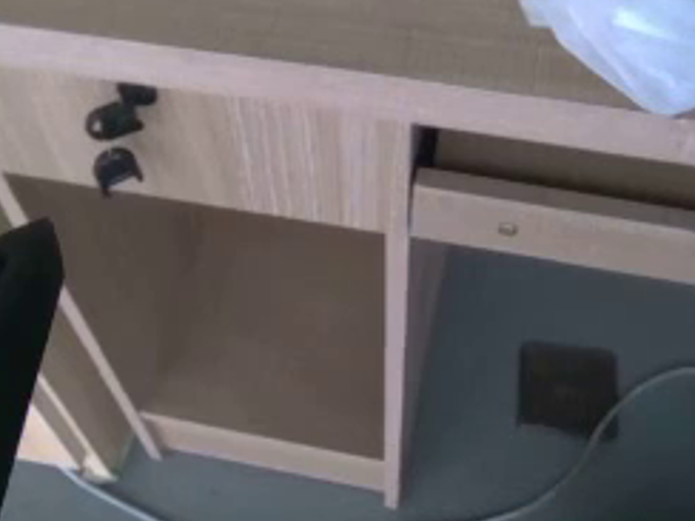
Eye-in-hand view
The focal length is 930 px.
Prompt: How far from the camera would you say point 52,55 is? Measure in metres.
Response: About 0.468 m.

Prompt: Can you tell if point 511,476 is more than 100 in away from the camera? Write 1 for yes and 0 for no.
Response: 0

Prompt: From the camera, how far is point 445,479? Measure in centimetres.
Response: About 107.9 cm from the camera.

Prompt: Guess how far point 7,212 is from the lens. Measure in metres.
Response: Roughly 0.673 m from the viewpoint.

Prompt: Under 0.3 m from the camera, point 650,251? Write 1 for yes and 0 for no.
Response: 0

